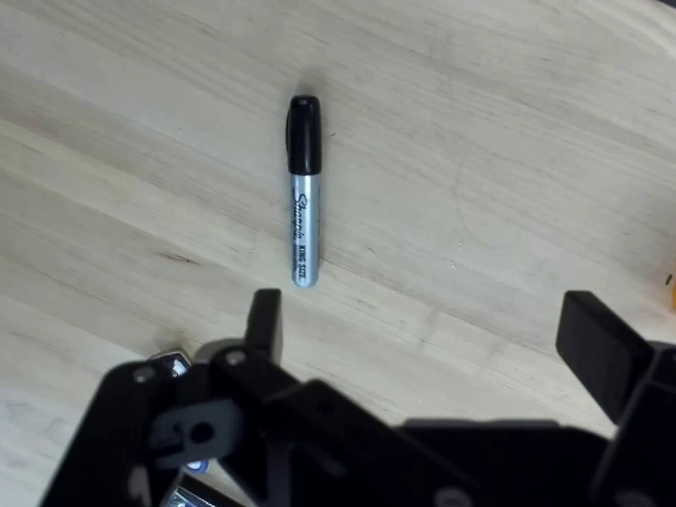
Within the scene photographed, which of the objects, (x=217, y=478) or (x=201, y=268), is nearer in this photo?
(x=201, y=268)

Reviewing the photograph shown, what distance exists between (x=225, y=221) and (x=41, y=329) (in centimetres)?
23.2

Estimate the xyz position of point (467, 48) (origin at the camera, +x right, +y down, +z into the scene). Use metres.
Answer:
(0.079, -0.125, 0.319)

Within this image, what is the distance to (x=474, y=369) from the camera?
41.9 cm

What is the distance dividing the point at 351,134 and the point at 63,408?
0.417m

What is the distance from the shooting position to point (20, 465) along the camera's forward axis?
22.96 inches

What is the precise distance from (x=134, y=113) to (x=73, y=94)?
0.157ft

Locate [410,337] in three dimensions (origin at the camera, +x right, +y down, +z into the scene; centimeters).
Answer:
(5.8, 6.8, 41.7)

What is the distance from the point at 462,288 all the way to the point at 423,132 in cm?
12.1

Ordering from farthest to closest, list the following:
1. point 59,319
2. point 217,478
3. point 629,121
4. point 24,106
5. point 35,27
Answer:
point 217,478
point 59,319
point 24,106
point 35,27
point 629,121

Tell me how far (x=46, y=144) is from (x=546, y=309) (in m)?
0.401

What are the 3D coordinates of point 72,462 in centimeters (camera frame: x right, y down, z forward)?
(-4.3, 3.4, 8.2)

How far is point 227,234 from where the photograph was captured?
40.4 centimetres

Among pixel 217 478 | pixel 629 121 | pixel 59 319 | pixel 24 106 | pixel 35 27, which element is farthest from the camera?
pixel 217 478

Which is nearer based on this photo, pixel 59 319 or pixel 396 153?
pixel 396 153

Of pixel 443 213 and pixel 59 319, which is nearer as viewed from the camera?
pixel 443 213

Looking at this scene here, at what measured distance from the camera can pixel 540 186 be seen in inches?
13.68

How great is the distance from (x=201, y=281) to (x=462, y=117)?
9.56 inches

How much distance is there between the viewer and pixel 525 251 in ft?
1.209

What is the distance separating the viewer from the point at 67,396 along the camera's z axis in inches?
20.39

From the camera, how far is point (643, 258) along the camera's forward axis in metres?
0.356

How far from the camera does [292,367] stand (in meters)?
0.451

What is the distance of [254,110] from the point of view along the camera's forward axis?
358 mm
